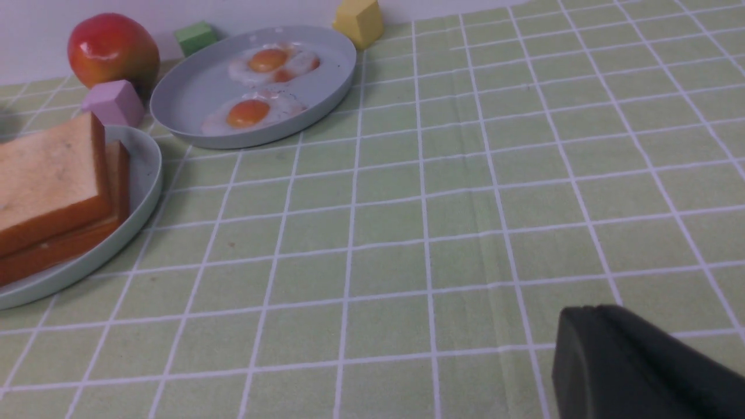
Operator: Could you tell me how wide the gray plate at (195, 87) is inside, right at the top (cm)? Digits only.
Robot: 17.5
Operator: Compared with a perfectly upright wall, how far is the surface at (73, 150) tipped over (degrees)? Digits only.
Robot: 87
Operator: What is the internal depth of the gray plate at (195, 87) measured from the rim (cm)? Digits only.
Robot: 1.7
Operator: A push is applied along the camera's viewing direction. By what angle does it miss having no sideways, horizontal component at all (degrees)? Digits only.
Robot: 48
